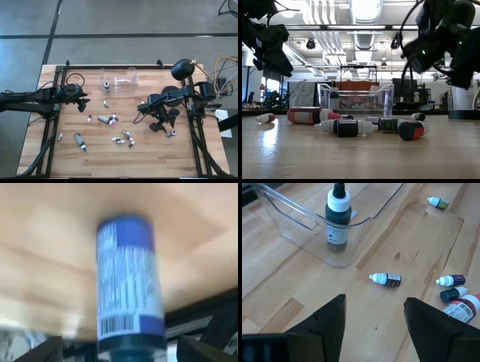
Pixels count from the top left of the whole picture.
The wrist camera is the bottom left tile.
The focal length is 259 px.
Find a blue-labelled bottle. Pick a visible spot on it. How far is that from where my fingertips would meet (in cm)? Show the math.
Where the fingertips would meet: pixel (127, 351), depth ≈ 10.9 cm
Blue-labelled bottle: pixel (126, 276), depth ≈ 13.4 cm
Forward = object depth - fingertip depth = 13.4 - 10.9 = 2.5 cm
Right of the fingertips ≈ 0.2 cm
Down from the fingertips ≈ -3.4 cm
Straight-line distance = √(forward² + right² + down²) = √(2.5² + 0.2² + (-3.4)²) = 4.2 cm
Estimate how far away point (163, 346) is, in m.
0.131
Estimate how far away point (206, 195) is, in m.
0.130
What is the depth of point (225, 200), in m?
0.133
